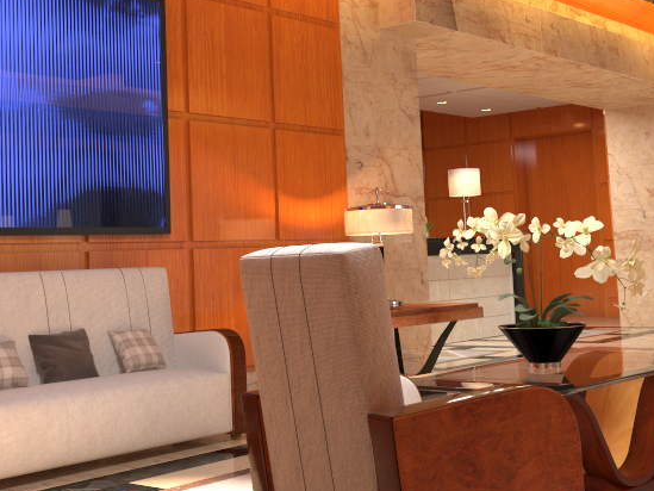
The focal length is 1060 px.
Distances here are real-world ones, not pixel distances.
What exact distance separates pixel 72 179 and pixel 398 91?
3391 millimetres

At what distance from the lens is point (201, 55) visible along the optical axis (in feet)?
21.7

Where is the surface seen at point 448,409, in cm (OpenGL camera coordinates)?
(28, -37, -248)

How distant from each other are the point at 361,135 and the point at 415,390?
4931 mm

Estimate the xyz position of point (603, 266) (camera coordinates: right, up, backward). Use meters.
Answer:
(1.04, -0.08, -4.04)

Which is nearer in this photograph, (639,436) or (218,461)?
(639,436)

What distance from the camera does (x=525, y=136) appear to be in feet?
51.8

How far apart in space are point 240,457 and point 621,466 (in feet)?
6.29

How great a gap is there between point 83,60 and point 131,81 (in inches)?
14.0

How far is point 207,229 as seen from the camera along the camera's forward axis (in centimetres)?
661

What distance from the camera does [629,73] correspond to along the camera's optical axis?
11027 millimetres

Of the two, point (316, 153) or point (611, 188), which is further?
point (611, 188)

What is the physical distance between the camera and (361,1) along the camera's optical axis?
8051mm

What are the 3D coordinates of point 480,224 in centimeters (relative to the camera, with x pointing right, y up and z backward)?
(60, 8, -412)

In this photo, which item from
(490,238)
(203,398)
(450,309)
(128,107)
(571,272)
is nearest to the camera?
(490,238)

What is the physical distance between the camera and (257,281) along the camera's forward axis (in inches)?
111

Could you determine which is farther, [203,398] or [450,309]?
[450,309]

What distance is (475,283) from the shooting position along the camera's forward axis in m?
12.1

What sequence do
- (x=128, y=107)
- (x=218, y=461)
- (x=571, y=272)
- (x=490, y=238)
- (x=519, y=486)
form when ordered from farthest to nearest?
(x=571, y=272) → (x=128, y=107) → (x=218, y=461) → (x=490, y=238) → (x=519, y=486)

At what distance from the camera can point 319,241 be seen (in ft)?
24.6

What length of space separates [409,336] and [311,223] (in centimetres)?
146

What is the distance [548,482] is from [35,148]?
377cm

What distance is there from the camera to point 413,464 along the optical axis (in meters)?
2.42
